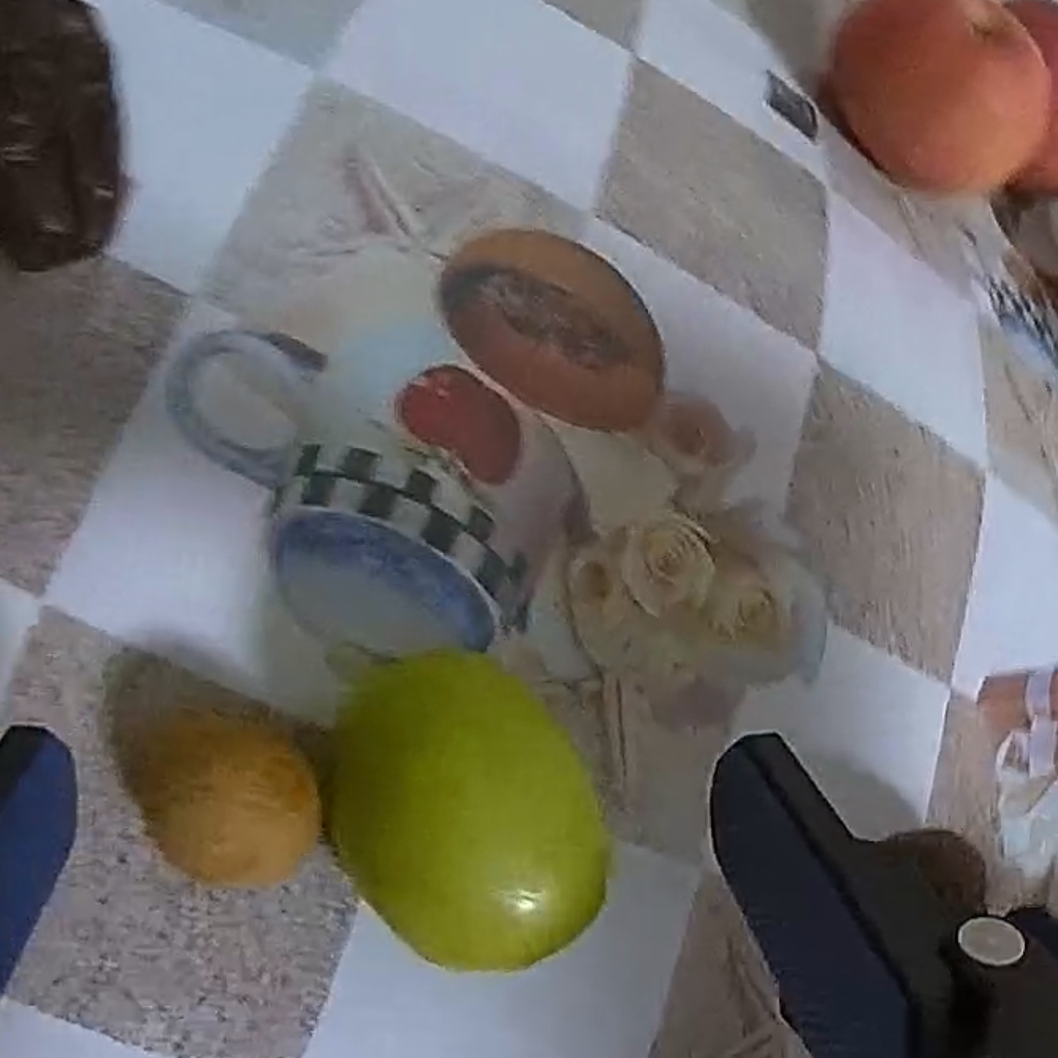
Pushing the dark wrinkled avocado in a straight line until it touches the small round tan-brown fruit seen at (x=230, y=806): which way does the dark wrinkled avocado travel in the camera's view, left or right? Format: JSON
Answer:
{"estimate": "right"}
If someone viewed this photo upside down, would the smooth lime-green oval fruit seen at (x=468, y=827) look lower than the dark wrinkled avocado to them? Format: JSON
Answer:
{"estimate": "no"}
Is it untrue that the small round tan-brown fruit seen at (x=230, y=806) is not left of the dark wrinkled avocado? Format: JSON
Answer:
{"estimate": "no"}
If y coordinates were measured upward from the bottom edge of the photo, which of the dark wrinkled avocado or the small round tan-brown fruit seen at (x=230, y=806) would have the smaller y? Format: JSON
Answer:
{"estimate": "the small round tan-brown fruit"}
